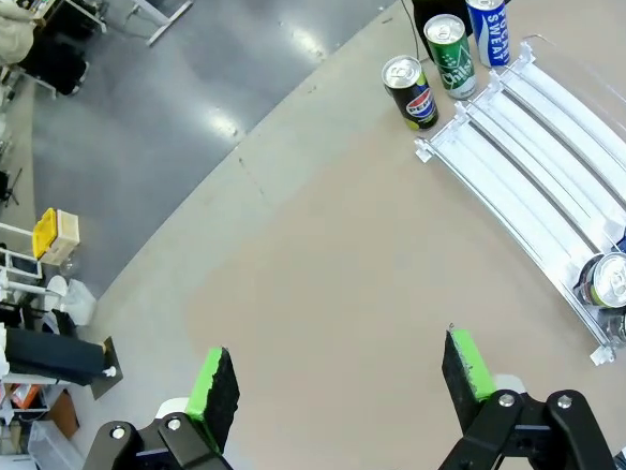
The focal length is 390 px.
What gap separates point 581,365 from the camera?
14.70 inches

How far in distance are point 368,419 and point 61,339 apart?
1.947 m

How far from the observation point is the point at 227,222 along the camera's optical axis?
1.829m

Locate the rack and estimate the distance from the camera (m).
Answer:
(523, 116), 0.468 m

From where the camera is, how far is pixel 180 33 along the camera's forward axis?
8.341ft

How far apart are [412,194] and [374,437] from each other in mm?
336

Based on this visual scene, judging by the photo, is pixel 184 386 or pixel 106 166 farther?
pixel 106 166

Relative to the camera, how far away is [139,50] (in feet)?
9.126

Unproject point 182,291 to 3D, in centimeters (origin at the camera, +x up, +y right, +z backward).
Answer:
(-28.2, -65.3, -186.3)

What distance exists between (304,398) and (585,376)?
385 millimetres

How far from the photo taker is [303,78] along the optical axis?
185.5 centimetres

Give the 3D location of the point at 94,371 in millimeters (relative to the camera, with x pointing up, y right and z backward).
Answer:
(-773, -1234, -1867)

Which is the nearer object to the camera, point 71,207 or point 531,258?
point 531,258

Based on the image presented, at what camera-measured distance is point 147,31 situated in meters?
2.842

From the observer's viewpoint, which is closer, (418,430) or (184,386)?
(418,430)

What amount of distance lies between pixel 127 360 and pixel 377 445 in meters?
1.937

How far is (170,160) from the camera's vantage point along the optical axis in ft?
7.110

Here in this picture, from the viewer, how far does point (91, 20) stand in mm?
3055
